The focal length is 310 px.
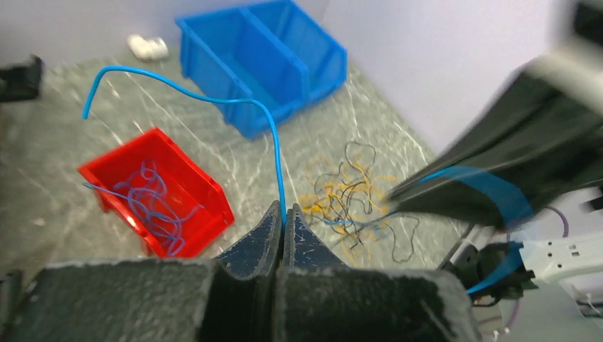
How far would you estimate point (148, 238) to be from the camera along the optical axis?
374 mm

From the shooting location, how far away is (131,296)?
1.25 inches

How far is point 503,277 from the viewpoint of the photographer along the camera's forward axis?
19.44 inches

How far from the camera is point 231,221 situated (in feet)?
1.551

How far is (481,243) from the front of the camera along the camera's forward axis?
698 millimetres

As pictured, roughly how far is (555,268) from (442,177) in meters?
0.415

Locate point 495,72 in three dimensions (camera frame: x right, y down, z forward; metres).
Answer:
(0.430, -0.221, 0.669)

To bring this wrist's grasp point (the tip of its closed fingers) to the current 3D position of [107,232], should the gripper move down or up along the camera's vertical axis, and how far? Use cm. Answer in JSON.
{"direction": "down", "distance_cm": 6.7}

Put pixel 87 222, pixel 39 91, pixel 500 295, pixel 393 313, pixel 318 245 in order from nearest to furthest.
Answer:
pixel 393 313 → pixel 318 245 → pixel 39 91 → pixel 87 222 → pixel 500 295

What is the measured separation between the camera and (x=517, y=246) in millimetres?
501

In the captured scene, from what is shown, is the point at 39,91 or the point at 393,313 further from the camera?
the point at 39,91

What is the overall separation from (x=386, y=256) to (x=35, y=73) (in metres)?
0.593

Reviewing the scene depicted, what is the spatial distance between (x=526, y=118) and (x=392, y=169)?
1.759 ft

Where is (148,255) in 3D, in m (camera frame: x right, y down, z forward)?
(-0.214, 0.115, 0.427)

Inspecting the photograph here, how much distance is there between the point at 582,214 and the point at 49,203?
3.264 feet

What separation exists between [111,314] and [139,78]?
65.5 cm

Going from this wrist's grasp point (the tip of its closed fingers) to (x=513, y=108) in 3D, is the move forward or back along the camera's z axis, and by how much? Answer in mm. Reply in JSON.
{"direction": "forward", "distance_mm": 41}

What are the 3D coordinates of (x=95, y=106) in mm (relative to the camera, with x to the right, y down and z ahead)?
(-353, -114, 523)

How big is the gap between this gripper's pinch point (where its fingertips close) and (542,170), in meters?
0.161

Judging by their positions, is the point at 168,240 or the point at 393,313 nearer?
the point at 393,313

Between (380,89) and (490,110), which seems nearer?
(490,110)

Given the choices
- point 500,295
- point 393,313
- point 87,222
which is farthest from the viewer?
point 500,295

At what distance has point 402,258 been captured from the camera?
595 millimetres

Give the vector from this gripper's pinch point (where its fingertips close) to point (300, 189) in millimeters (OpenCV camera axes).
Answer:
(5, 15, 441)

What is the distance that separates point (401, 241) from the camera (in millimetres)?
616

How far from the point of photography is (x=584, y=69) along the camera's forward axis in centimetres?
17.3

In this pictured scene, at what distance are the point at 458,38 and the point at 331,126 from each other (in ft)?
1.151
